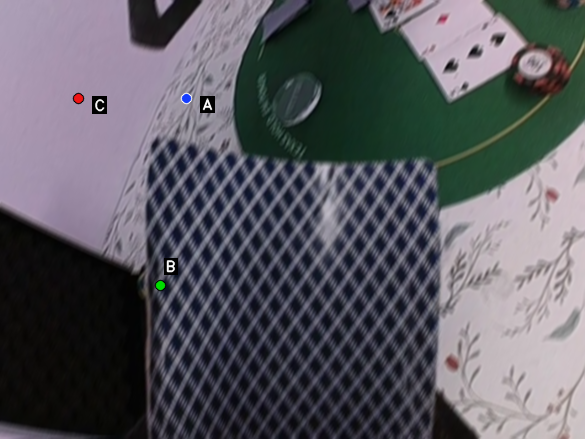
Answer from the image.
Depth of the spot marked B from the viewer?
2.8 in
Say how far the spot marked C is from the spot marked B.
24.3 in
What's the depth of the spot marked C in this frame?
22.4 in
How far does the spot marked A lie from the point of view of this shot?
24.4 in
